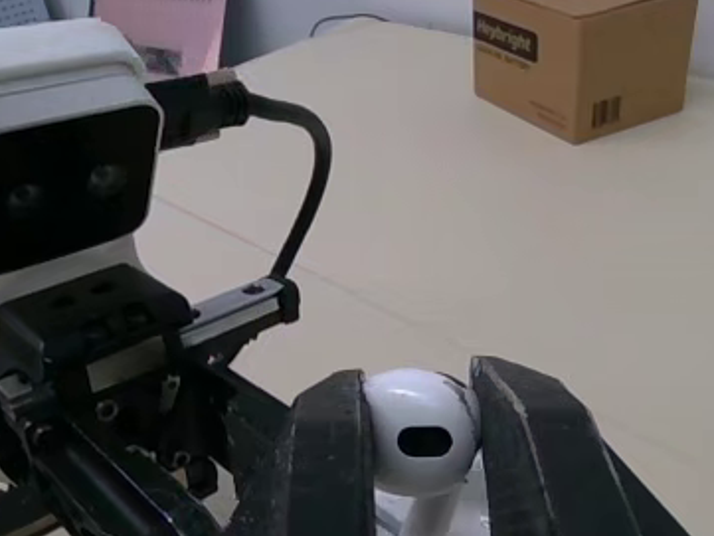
farther from lens, the point at (218, 364) or the point at (641, 155) = The point at (641, 155)
the point at (536, 515) or the point at (556, 6) farther away = The point at (556, 6)
foreground pick, the point at (240, 447) vs the point at (420, 374) = The point at (420, 374)
estimated 3D distance, the point at (420, 374) to the point at (80, 438) = 10.0 centimetres
distance from camera to the point at (80, 438) = 16.5 centimetres
